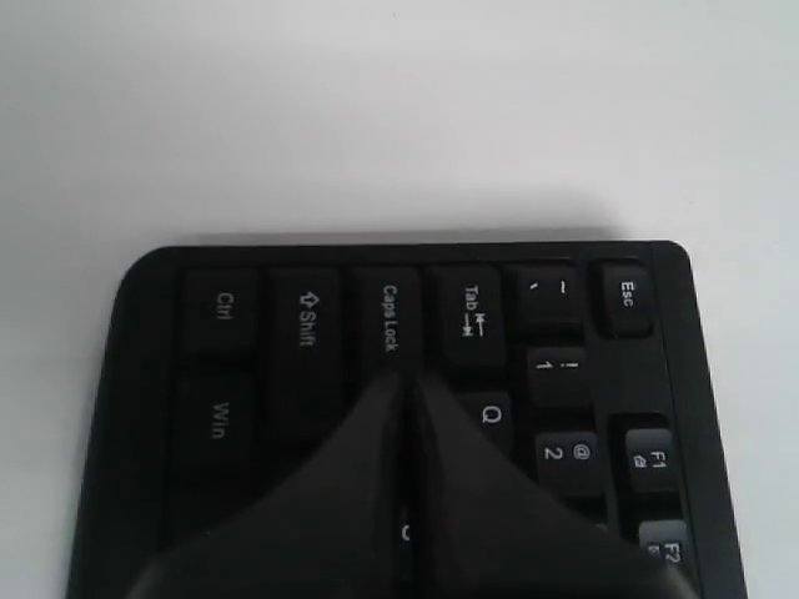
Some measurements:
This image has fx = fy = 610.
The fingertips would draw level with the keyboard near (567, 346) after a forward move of 27 millimeters.
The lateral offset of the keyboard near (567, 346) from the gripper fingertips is 38 millimeters right.
